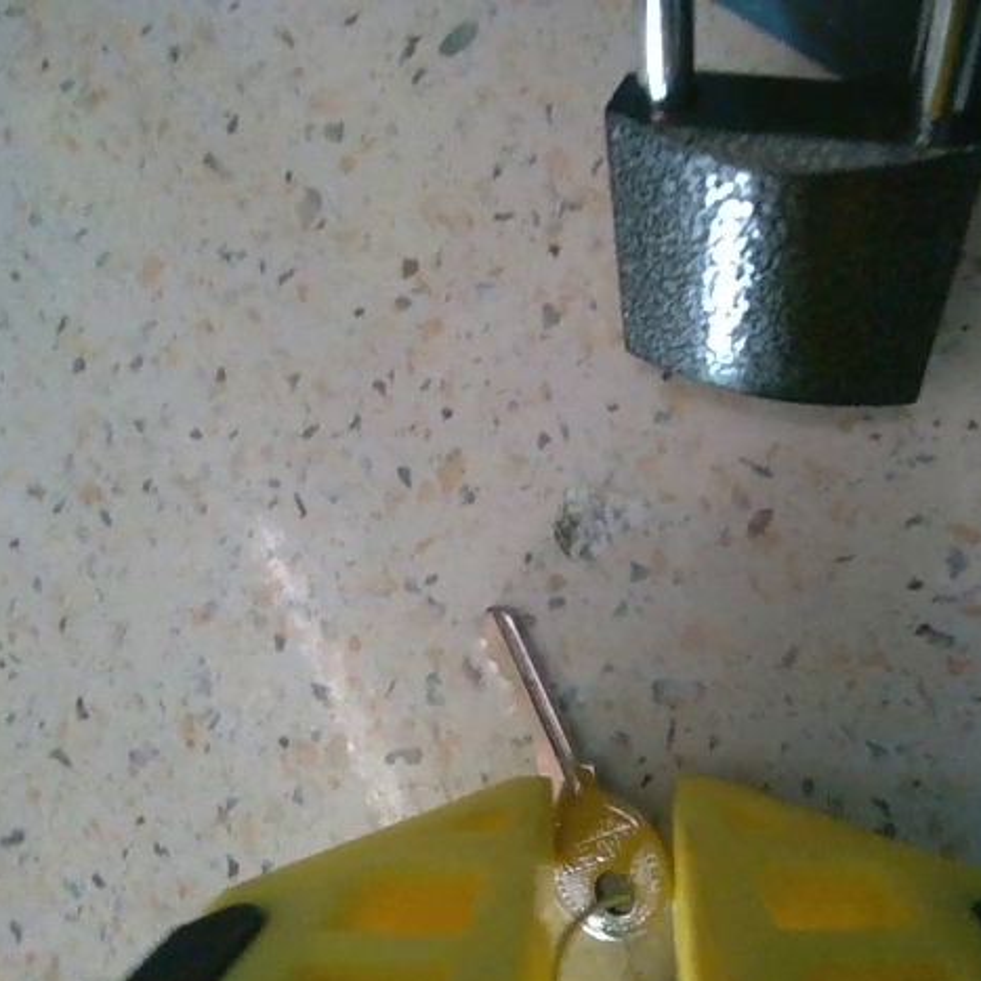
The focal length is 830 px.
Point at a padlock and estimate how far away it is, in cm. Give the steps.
Location: (797, 253)
Endpoints: (612, 203), (973, 203)
Size in the image = 973 - 612 = 361 px
Real size ≈ 3.1 cm
Depth = focal length · real size / size in the image = 830 · 3.1 / 361 = 7.1 cm
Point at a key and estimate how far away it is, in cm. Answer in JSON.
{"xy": [545, 715], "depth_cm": 9.8}
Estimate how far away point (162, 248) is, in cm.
11.3
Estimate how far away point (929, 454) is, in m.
0.089
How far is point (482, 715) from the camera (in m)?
0.100
